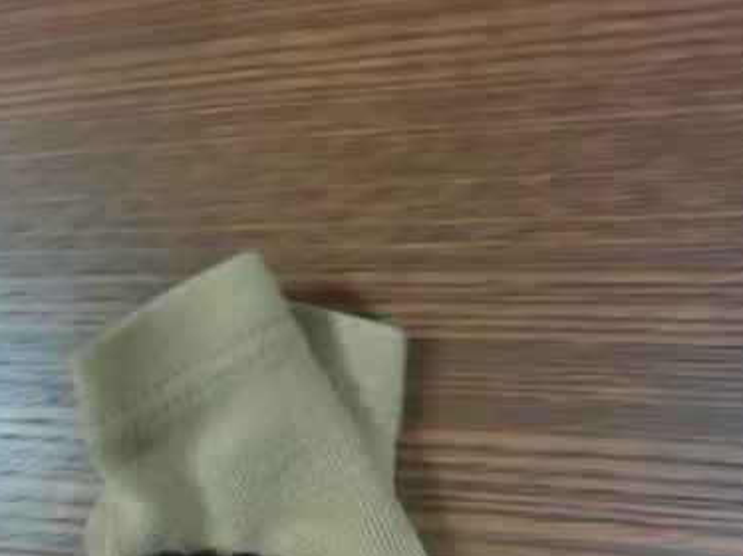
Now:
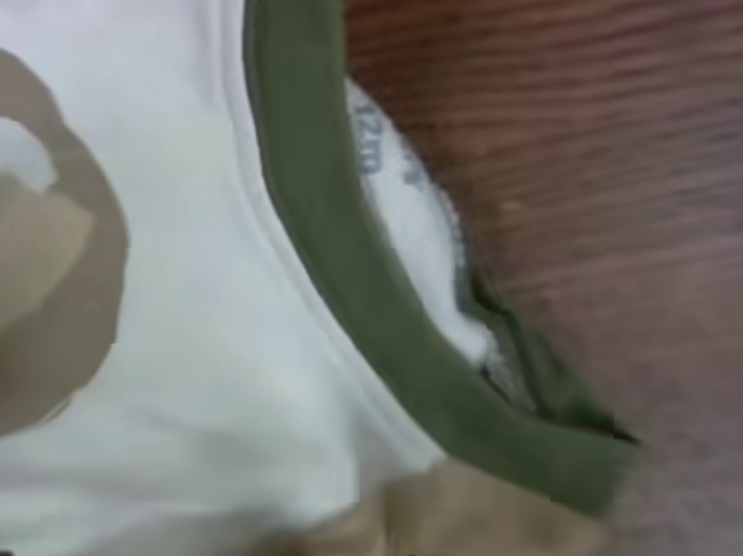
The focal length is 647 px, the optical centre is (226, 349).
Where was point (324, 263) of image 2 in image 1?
out of view
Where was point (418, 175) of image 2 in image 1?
out of view
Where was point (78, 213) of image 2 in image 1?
out of view
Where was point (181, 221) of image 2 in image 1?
out of view
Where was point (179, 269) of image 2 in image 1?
out of view
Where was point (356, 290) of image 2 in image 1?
out of view
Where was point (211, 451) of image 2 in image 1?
out of view
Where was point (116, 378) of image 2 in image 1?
out of view
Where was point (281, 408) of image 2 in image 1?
out of view
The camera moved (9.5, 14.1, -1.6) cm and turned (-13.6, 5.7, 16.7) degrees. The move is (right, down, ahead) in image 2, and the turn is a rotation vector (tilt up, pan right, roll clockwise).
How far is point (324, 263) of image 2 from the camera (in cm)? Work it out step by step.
Same point in image 1: out of view, so can't triangulate
Depth by eye ~ 12.6 cm
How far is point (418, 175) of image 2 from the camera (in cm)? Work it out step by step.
Same point in image 1: out of view, so can't triangulate
Depth by eye ~ 12.1 cm
